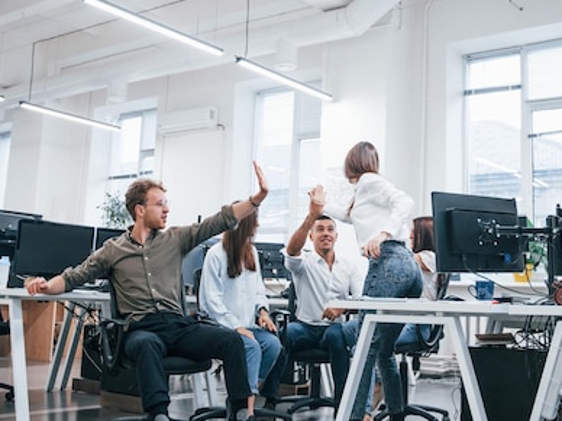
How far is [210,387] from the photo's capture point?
3.83 meters

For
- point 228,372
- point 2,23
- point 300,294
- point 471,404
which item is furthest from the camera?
point 2,23

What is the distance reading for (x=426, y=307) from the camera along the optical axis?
7.41 ft

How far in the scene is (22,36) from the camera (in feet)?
31.7

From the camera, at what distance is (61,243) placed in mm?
3717

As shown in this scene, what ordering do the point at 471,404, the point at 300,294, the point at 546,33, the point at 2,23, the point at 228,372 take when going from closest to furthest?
the point at 471,404, the point at 228,372, the point at 300,294, the point at 546,33, the point at 2,23

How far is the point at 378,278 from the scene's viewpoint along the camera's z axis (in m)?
2.81

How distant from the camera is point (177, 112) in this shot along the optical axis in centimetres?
900

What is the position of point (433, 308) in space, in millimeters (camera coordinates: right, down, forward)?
(510, 328, 2252)

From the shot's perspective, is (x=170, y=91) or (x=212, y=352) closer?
(x=212, y=352)

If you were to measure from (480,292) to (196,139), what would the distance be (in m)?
6.26

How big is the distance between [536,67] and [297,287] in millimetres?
4345

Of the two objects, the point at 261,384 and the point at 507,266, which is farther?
the point at 261,384

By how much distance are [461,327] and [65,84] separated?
791cm

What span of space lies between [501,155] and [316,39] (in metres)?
2.26

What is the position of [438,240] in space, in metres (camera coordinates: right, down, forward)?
(0.61, 0.12, 2.64)

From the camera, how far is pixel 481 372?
3.00m

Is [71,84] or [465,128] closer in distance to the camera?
[465,128]

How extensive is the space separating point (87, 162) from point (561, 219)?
8228 millimetres

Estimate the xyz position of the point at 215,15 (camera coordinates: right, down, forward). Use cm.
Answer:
(-81, -239, 827)

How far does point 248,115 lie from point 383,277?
20.4 ft

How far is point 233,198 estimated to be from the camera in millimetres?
8374

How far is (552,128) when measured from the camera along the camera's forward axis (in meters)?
6.62
